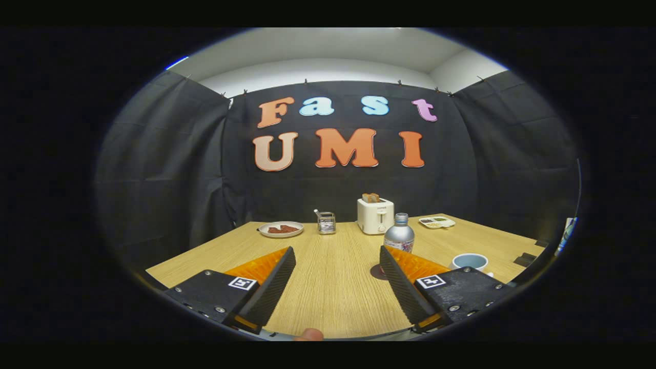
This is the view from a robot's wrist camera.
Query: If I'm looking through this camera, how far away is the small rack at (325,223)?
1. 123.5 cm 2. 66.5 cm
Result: 2
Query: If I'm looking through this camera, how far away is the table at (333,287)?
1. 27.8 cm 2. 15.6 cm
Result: 1
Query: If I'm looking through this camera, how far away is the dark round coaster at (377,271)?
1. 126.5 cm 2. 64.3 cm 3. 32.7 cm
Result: 3
